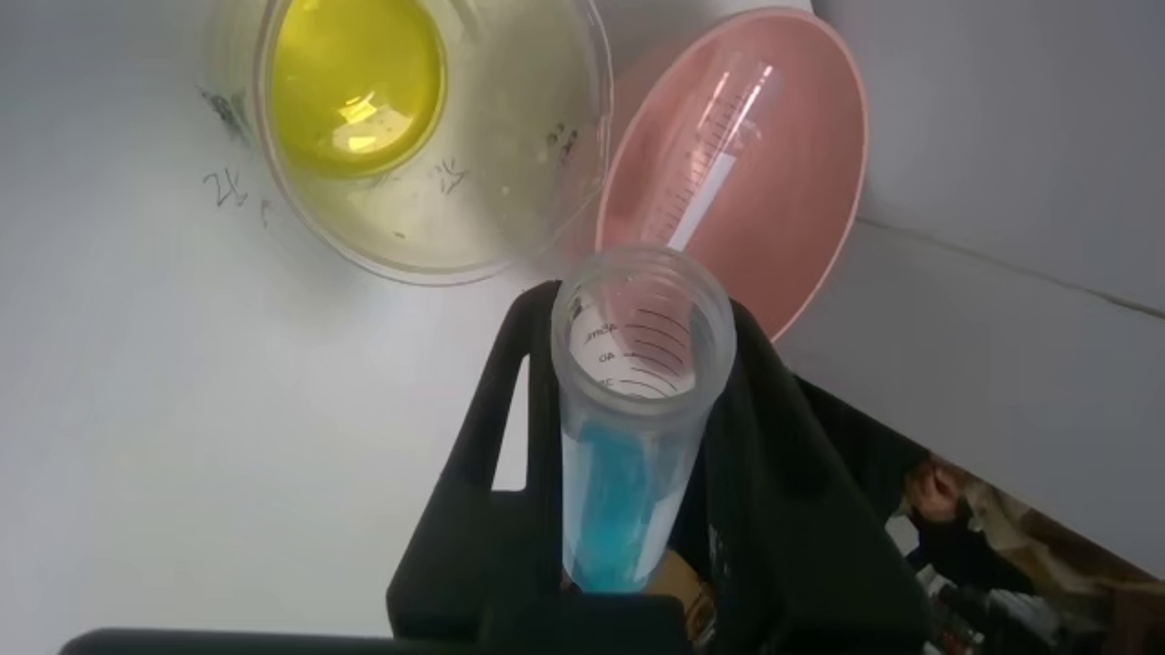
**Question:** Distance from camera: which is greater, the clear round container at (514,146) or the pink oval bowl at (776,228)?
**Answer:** the pink oval bowl

